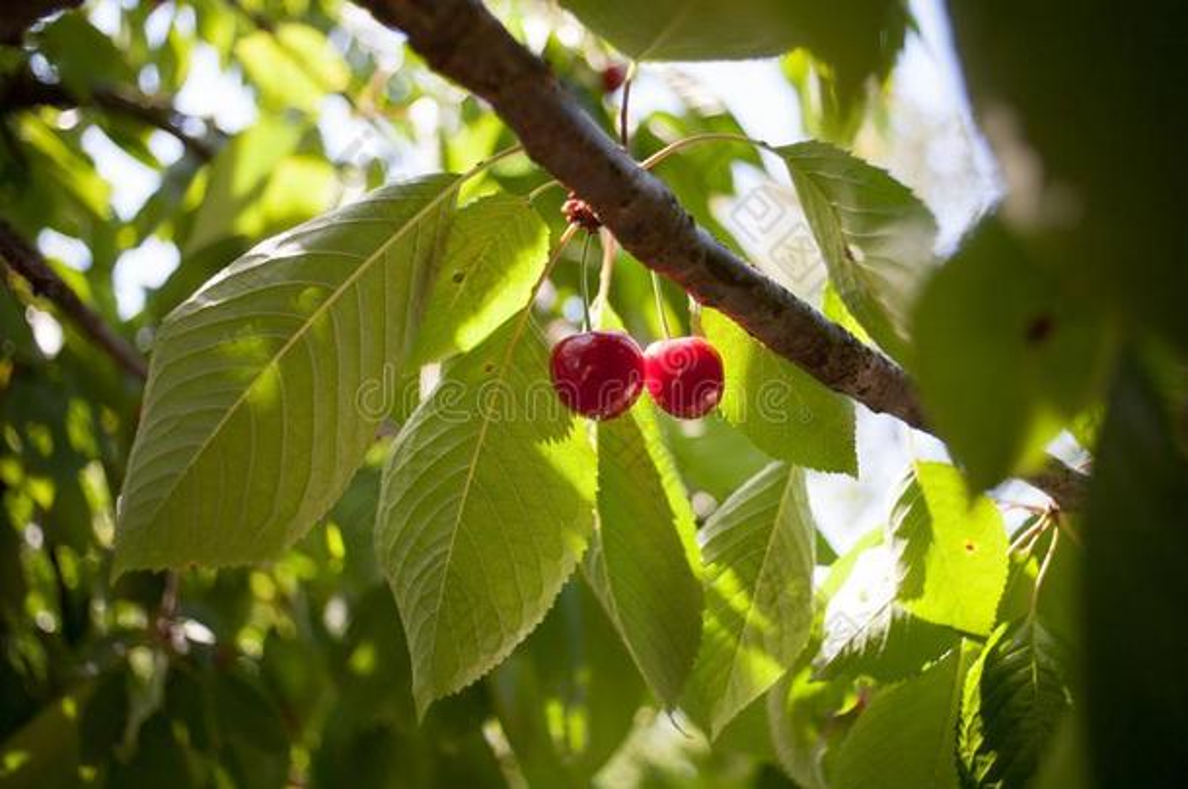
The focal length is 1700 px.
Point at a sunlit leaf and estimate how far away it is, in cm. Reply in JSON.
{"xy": [277, 382], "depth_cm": 38.6}
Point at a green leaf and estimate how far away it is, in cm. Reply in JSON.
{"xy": [482, 511], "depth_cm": 40.9}
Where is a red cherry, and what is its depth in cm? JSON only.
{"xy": [598, 373], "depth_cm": 39.7}
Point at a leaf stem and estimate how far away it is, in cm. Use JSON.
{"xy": [698, 141], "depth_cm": 39.9}
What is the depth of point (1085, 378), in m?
0.247
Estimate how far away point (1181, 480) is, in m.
0.250
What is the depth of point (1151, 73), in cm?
22.2
